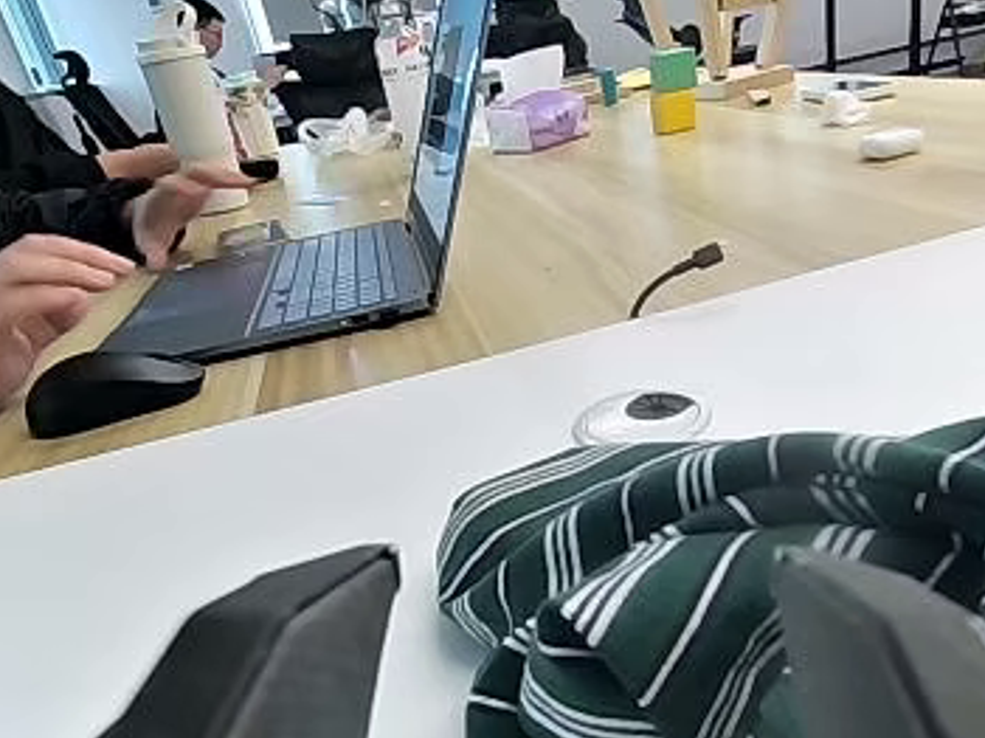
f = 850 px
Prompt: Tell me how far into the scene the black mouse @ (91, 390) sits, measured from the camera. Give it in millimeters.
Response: 483 mm

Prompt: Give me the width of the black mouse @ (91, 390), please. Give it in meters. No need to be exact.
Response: 0.04 m

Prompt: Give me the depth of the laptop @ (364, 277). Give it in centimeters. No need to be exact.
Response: 62 cm

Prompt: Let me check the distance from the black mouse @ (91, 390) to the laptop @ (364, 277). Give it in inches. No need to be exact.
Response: 8 in

